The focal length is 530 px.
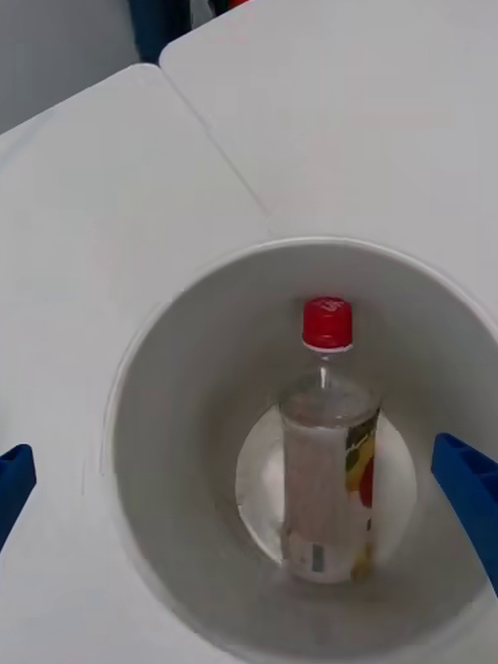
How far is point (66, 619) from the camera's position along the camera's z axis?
0.450 meters

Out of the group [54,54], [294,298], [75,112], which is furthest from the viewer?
[54,54]

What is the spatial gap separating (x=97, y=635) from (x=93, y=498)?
0.110m

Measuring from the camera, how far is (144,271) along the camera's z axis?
1.878 ft

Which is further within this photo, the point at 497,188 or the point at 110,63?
the point at 110,63

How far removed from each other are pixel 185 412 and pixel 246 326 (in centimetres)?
7.0

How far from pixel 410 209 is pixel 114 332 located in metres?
0.333

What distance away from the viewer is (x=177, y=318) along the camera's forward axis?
11.72 inches

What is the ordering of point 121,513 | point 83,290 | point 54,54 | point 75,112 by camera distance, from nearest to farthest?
point 121,513, point 83,290, point 75,112, point 54,54

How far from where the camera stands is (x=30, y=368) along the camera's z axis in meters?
0.549

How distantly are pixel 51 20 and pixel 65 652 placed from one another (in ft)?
4.299

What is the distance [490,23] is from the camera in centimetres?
62.3

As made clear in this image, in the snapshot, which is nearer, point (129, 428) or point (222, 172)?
point (129, 428)

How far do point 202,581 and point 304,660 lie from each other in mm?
77

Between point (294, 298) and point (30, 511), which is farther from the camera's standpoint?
point (30, 511)

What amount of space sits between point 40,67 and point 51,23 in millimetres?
109

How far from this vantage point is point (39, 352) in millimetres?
554

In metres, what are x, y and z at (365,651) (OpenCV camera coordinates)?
(0.046, 0.127, 0.216)

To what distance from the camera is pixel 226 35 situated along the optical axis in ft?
2.240

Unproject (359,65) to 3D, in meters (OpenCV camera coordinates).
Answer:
(0.134, -0.326, 0.628)

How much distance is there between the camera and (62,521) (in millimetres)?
483

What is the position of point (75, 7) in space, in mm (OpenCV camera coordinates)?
(-421, -792, 1221)

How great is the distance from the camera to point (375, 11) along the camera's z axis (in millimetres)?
657
